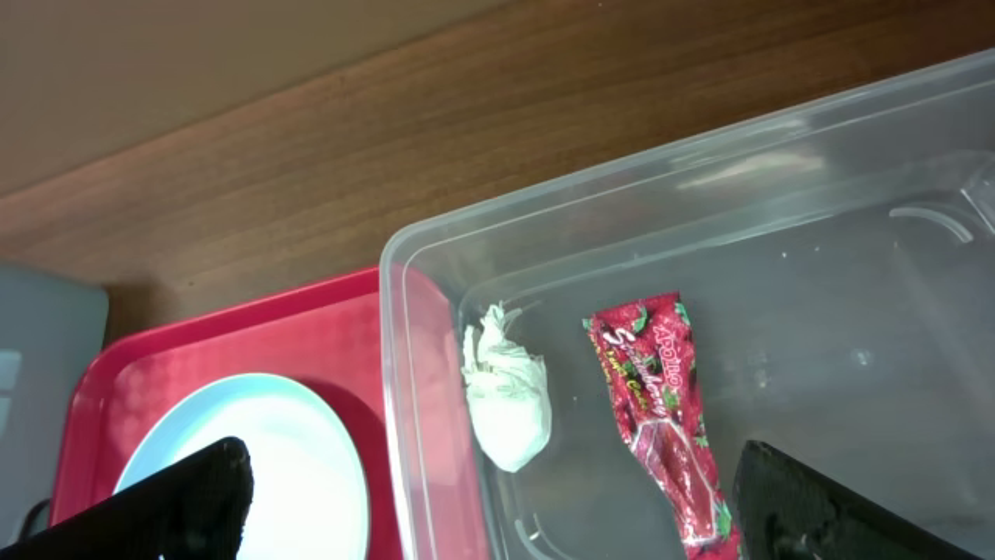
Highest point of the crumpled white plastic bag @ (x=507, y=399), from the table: 4.1 cm.
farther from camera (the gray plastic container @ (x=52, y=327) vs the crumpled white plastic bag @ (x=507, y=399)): The gray plastic container.
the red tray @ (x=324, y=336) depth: 34.8 cm.
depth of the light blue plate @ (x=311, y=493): 31.0 cm.
